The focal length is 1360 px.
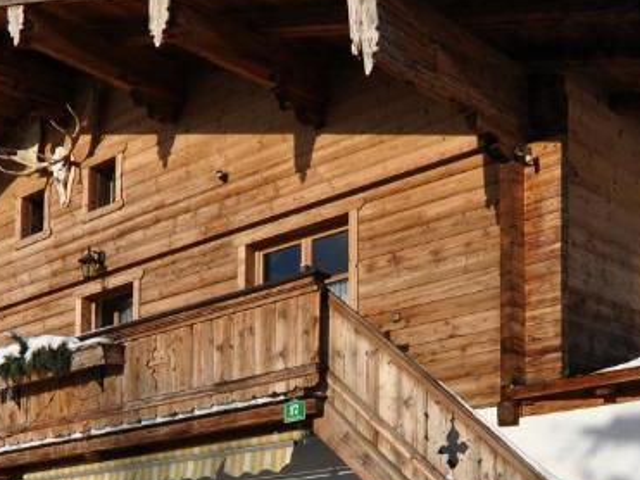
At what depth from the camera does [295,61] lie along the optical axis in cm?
1329

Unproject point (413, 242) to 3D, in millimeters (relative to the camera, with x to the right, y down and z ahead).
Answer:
(860, 27, 12550)

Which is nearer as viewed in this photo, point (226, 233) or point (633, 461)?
point (633, 461)

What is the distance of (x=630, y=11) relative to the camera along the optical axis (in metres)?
10.7

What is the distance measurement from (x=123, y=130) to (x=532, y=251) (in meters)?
6.46

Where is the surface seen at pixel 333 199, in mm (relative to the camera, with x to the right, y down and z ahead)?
(135, -396, 13396)

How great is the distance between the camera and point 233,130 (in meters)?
14.7

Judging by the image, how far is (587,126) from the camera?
12081mm

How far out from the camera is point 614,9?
35.0 feet

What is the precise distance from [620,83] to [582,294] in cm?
197

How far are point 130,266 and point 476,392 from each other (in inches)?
217

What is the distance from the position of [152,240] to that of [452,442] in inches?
244

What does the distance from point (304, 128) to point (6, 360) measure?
13.3 ft

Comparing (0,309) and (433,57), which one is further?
(0,309)

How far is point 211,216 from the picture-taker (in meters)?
14.7

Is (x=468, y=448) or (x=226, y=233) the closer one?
(x=468, y=448)

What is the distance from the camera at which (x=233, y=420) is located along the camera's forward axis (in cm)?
1193

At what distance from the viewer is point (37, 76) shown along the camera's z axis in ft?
54.7

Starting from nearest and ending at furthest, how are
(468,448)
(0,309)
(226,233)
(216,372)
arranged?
(468,448) < (216,372) < (226,233) < (0,309)

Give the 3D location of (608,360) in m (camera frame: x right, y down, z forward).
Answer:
(2.53, 1.05, 11.89)

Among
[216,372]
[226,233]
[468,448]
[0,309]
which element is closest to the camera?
[468,448]

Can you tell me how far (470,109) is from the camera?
37.3 feet

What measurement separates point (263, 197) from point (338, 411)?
3.64 metres
